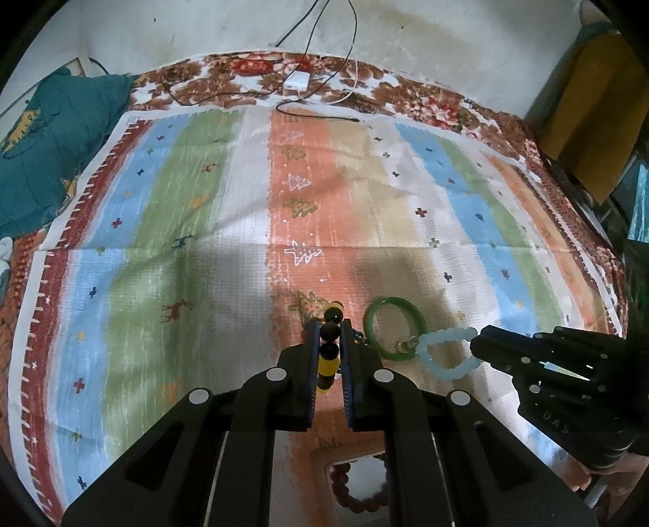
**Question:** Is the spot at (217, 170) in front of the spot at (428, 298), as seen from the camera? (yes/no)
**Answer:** No

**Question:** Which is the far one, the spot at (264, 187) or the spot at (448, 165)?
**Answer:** spot at (448, 165)

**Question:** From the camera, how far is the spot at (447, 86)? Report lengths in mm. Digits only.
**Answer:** 750

